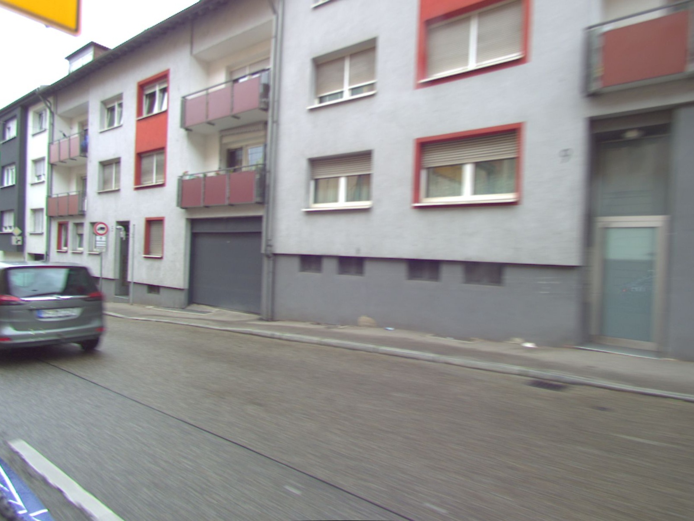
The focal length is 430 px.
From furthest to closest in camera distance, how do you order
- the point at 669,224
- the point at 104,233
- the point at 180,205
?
the point at 104,233
the point at 180,205
the point at 669,224

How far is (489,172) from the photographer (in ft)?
30.5

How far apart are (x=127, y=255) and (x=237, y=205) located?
870 centimetres

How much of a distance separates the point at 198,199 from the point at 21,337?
9187mm

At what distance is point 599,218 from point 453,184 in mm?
3042

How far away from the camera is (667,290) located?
7081 mm

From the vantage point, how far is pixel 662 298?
25.1 ft

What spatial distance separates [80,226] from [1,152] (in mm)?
12209

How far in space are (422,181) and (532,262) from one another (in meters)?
3.10

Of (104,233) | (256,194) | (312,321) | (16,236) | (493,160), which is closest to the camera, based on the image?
(493,160)

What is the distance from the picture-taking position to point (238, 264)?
14.2 meters

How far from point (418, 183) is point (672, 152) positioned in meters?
4.64

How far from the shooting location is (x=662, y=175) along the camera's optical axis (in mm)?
7716

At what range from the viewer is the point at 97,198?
2016 cm

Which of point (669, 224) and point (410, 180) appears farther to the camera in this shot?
point (410, 180)

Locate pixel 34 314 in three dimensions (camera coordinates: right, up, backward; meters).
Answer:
(-4.45, -0.74, -6.16)

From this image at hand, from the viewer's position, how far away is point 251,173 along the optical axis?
13034mm

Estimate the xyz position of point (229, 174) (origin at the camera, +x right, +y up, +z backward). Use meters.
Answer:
(-4.31, 3.07, -15.84)

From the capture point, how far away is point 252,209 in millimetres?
13357

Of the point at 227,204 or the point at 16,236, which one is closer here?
the point at 227,204

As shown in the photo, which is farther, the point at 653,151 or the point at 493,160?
the point at 493,160

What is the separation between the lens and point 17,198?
25826mm

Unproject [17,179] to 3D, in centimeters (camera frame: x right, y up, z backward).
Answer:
(-1970, 470, -2579)
